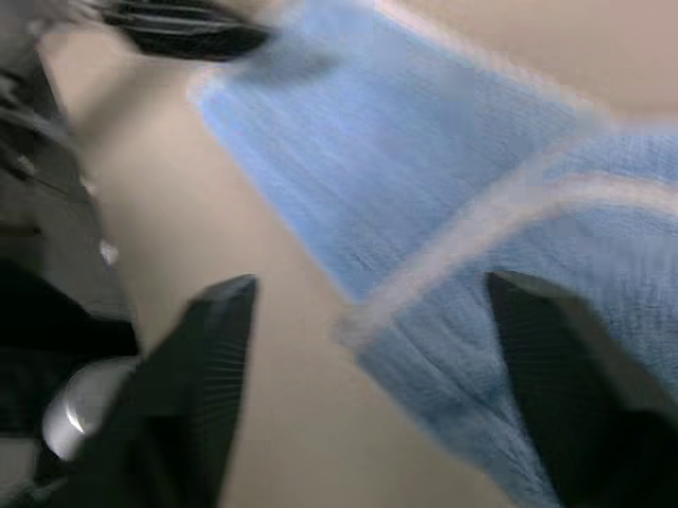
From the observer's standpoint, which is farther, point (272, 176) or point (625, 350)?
point (272, 176)

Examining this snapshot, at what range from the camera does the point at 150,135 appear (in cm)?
27.1

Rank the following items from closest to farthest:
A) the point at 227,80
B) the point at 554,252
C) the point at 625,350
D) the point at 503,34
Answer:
the point at 625,350
the point at 554,252
the point at 503,34
the point at 227,80

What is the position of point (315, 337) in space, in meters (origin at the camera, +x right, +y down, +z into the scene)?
(-0.007, 0.032, 0.160)

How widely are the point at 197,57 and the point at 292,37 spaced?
0.176ft

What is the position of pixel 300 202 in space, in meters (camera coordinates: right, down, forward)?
(-0.015, -0.022, 0.184)

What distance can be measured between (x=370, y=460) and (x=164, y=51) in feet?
0.67

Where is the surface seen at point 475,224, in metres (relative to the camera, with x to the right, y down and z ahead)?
(0.048, -0.010, 0.142)

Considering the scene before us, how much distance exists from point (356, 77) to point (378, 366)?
0.13 m

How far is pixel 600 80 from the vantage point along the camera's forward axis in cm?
15.0

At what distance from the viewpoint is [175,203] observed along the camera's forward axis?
232mm

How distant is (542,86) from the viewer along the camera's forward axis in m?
0.15

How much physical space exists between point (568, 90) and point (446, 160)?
0.161 feet

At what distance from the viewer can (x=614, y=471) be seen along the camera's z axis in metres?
0.06

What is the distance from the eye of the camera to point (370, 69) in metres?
0.19

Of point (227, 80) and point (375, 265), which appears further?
point (227, 80)

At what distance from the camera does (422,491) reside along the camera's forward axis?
0.394 feet

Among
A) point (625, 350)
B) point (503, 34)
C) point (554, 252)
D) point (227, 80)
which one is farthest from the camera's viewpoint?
point (227, 80)

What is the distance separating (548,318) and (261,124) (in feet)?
0.58

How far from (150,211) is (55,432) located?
0.22m

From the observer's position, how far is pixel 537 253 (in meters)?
0.13

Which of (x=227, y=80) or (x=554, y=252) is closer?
(x=554, y=252)

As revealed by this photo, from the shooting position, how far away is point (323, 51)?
212mm
